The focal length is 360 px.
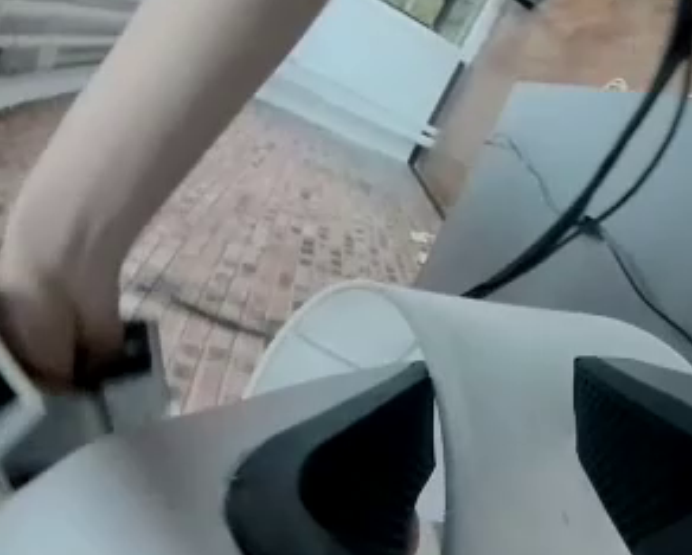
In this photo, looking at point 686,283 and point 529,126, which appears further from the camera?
point 529,126

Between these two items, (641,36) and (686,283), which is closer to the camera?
(686,283)

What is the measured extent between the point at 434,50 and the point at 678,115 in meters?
3.236

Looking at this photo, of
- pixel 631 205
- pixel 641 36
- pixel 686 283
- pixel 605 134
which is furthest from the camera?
pixel 641 36

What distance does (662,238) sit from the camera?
305 mm

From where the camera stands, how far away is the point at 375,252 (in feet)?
5.506

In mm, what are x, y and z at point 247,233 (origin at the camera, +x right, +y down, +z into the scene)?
(-364, -150, 1401)

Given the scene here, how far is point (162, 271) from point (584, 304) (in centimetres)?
105.0

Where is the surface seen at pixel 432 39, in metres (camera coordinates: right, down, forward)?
(0.672, -2.201, 2.821)

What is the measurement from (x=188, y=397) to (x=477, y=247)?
0.681 m

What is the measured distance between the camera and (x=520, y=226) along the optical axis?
587mm

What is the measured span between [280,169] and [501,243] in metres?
1.637

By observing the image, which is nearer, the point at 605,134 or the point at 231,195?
the point at 605,134

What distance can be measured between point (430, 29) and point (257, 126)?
190.1cm

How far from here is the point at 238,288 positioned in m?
1.152

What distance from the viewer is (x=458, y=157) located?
255.1cm

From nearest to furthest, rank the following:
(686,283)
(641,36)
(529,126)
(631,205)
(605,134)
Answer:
(686,283)
(631,205)
(605,134)
(529,126)
(641,36)

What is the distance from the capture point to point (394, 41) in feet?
9.322

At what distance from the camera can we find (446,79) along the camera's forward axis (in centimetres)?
300.1

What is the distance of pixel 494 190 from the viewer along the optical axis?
70.0 centimetres

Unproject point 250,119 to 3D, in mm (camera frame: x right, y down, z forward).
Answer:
(-741, -1069, 2529)

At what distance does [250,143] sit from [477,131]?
5.178 feet

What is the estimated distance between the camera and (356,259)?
61.28 inches
